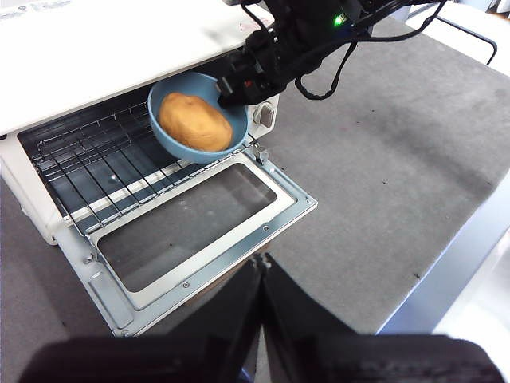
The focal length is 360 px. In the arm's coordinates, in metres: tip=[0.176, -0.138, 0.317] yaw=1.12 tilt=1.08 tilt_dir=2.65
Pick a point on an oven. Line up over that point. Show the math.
Oven: at (149, 225)
Going straight down, the gripper lands: below the picture
Gap right in the picture ≈ -0.132 m
Gap up in the picture ≈ 0.234 m
Picture right, in the arm's axes = (cos(yaw), sin(yaw)) = (cos(1.12), sin(1.12)) = (0.436, 0.900)
Picture up, in the arm's axes = (-sin(yaw), cos(yaw)) = (-0.900, 0.436)
Move = gap right * picture right + gap up * picture up = -0.132 * (0.436, 0.900) + 0.234 * (-0.900, 0.436) = (-0.268, -0.017) m
New position = tip + move = (0.176, -0.138) + (-0.268, -0.017) = (-0.092, -0.155) m
Distance to move = sqrt((-0.268)^2 + (-0.017)^2) = 0.269 m
Lined up already (within 0.02 m)? 0.269 >= 0.02, so no
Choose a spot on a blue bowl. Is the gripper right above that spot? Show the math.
Blue bowl: at (188, 83)
Going straight down, the gripper lands: below the picture
Gap right in the picture ≈ -0.081 m
Gap up in the picture ≈ 0.349 m
Picture right, in the arm's axes = (cos(yaw), sin(yaw)) = (cos(1.12), sin(1.12)) = (0.436, 0.900)
Picture up, in the arm's axes = (-sin(yaw), cos(yaw)) = (-0.900, 0.436)
Move = gap right * picture right + gap up * picture up = -0.081 * (0.436, 0.900) + 0.349 * (-0.900, 0.436) = (-0.349, 0.079) m
New position = tip + move = (0.176, -0.138) + (-0.349, 0.079) = (-0.173, -0.059) m
Distance to move = sqrt((-0.349)^2 + 0.079^2) = 0.358 m
Lined up (within 0.02 m)? 0.358 >= 0.02, so no
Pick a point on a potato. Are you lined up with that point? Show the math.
Potato: at (186, 117)
Going straight down, the gripper lands: below the picture
Gap right in the picture ≈ -0.077 m
Gap up in the picture ≈ 0.295 m
Picture right, in the arm's axes = (cos(yaw), sin(yaw)) = (cos(1.12), sin(1.12)) = (0.436, 0.900)
Picture up, in the arm's axes = (-sin(yaw), cos(yaw)) = (-0.900, 0.436)
Move = gap right * picture right + gap up * picture up = -0.077 * (0.436, 0.900) + 0.295 * (-0.900, 0.436) = (-0.299, 0.059) m
New position = tip + move = (0.176, -0.138) + (-0.299, 0.059) = (-0.123, -0.079) m
Distance to move = sqrt((-0.299)^2 + 0.059^2) = 0.305 m
Lined up (within 0.02 m)? 0.305 >= 0.02, so no
